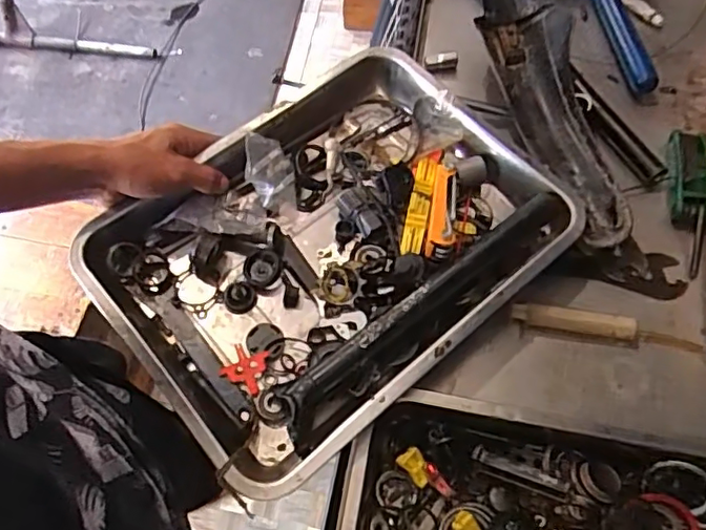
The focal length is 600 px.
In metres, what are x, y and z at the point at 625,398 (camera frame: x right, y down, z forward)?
(0.233, 0.114, 0.531)

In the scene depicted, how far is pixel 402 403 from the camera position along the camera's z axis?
494 mm

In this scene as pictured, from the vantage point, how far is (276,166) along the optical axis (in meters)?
0.575

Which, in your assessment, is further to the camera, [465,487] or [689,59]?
[689,59]

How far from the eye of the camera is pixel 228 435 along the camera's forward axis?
1.555 feet

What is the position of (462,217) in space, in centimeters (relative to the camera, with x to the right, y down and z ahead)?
(10.4, -4.6, 58.5)

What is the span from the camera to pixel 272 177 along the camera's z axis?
57.4cm

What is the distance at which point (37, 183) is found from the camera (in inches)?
19.05

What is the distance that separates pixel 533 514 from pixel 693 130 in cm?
43.4

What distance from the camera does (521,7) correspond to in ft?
2.202

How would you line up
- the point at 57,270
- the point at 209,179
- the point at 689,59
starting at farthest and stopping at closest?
the point at 57,270
the point at 689,59
the point at 209,179

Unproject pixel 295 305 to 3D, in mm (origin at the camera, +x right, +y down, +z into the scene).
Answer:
(-54, 37, 554)

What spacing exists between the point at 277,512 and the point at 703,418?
0.972 meters

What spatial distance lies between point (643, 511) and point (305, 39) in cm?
178.5

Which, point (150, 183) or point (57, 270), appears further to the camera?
point (57, 270)

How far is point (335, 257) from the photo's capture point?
0.569m

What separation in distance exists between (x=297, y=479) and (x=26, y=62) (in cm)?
186.6

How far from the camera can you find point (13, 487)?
27.7 centimetres

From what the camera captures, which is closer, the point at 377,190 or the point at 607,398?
the point at 607,398

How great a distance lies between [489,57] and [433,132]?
0.459 feet

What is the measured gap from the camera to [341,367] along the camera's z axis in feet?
1.593

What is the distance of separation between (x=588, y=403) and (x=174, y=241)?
0.400m

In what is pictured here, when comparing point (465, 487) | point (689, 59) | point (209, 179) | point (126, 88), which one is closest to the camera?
point (465, 487)
